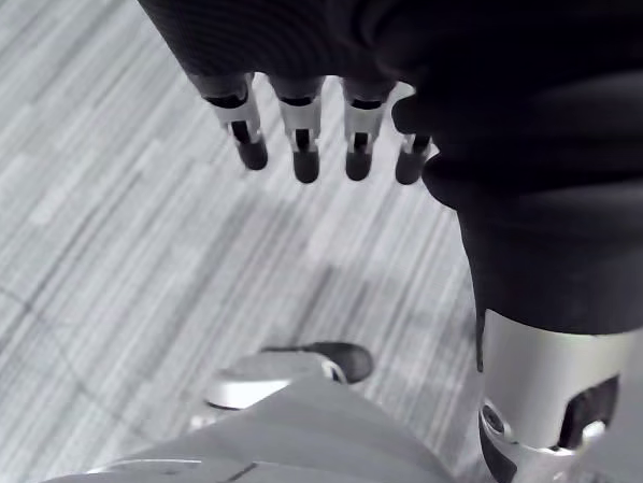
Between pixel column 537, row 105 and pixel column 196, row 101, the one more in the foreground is pixel column 537, row 105.
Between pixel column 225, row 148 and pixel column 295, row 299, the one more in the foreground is pixel column 295, row 299.
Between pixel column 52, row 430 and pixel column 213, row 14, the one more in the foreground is pixel column 213, row 14.
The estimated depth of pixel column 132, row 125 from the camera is seventy-one centimetres.
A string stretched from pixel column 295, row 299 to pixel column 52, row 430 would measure forty-four centimetres.
